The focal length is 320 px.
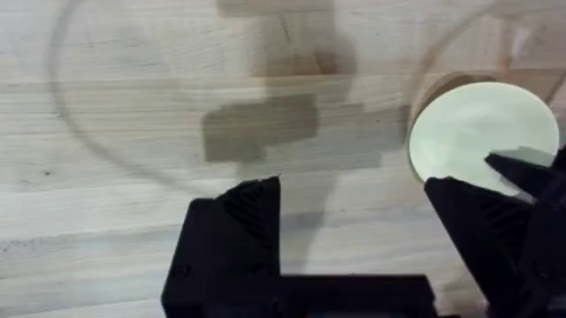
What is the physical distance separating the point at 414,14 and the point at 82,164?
0.31 metres

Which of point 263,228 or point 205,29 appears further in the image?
point 205,29

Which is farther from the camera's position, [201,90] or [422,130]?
[422,130]

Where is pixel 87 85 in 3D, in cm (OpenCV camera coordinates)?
(-15.0, -6.0, 25.2)

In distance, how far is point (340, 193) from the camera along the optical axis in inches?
12.84

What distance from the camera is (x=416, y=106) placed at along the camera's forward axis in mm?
300

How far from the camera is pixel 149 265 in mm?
326

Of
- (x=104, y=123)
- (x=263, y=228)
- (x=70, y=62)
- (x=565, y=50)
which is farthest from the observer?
(x=565, y=50)

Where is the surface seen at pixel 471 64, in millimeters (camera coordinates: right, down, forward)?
(173, -88, 292)

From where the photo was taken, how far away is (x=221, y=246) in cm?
14.3

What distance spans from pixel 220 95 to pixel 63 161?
144 mm

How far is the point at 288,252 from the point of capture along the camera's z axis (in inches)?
13.59

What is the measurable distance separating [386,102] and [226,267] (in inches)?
8.76

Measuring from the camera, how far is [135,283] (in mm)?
332

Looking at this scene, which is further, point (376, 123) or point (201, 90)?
point (376, 123)

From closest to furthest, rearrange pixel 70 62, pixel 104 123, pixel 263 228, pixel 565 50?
pixel 263 228 → pixel 70 62 → pixel 104 123 → pixel 565 50

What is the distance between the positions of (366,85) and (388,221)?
0.501ft

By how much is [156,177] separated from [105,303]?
0.16 metres

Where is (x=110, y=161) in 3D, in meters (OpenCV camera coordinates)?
(-0.147, -0.001, 0.278)

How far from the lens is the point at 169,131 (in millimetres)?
275

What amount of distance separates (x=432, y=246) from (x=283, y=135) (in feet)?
0.75

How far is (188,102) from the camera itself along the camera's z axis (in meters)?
0.27

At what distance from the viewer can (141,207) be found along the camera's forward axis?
0.30 meters
